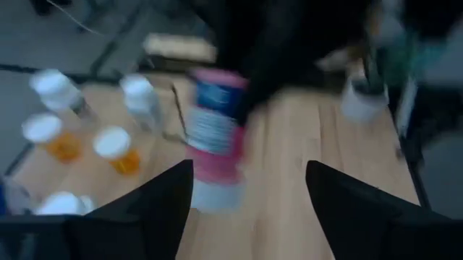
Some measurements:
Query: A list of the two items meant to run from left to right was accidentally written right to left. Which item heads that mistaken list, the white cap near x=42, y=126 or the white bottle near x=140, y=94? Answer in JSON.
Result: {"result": "the white bottle"}
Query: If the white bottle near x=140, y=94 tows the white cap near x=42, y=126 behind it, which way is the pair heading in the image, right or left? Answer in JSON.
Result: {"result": "right"}
